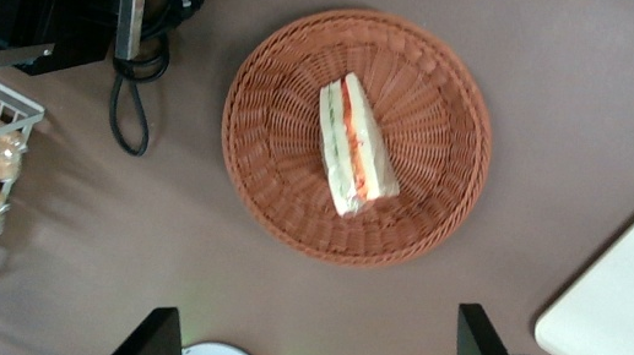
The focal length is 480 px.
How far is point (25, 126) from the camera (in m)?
0.571
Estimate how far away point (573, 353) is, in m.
0.646
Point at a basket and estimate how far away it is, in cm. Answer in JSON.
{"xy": [420, 87], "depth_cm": 52.9}
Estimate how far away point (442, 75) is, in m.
0.503
